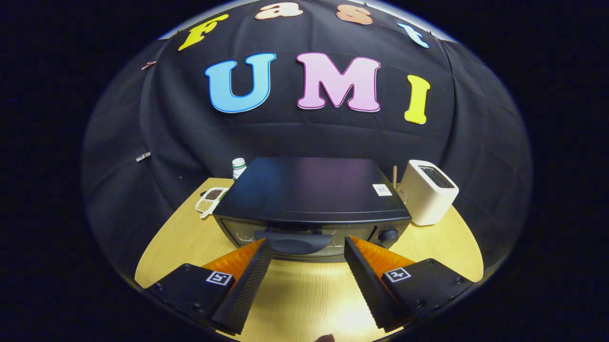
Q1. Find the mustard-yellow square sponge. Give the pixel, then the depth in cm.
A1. Can't see any mustard-yellow square sponge

Q2. Depth check: which is nearer the camera, the surface at (248,86) or the surface at (312,175)?
A2. The surface at (312,175)

Q3. Give a pixel on the white bottle, and its distance along the optical axis in cm.
A3. (238,166), 49.7 centimeters

Q4. Locate a small white sticker and estimate the distance from the camera (cm).
A4. (381,189), 27.0 centimeters

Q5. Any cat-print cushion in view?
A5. No

